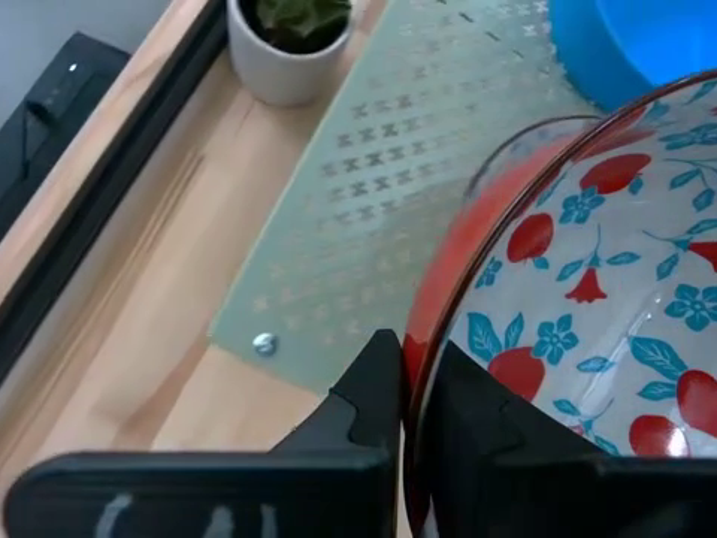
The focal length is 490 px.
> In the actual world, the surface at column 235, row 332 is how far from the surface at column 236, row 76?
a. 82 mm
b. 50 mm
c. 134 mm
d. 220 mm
d.
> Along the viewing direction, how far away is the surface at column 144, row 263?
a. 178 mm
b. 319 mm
b.
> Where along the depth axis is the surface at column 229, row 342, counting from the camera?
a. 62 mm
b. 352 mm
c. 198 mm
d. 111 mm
c.
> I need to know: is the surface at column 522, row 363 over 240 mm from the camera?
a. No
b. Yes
a.
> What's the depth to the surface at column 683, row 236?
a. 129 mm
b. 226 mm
a.
